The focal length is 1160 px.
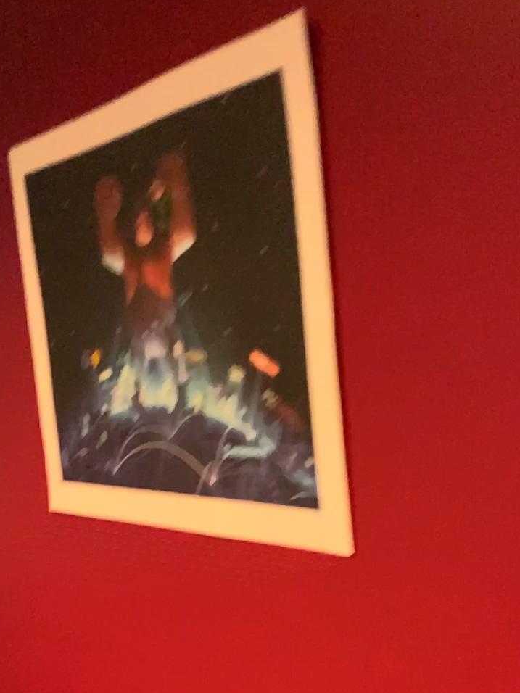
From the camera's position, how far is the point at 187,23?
27.6 inches

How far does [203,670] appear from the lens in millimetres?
745

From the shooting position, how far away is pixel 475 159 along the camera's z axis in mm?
517

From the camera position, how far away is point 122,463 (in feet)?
2.66

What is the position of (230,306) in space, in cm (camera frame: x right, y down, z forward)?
(-2, -2, 68)

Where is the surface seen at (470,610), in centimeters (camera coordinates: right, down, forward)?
(10, 13, 54)

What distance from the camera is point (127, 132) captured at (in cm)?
76

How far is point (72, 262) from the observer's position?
84 centimetres

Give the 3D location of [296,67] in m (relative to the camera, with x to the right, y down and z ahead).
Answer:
(0.02, -0.14, 0.61)

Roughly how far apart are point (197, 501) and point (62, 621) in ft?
0.87

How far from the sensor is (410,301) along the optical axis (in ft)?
1.82

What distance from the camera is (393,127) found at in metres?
0.56

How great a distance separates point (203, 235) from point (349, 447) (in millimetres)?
172

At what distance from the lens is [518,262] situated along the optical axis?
50 cm
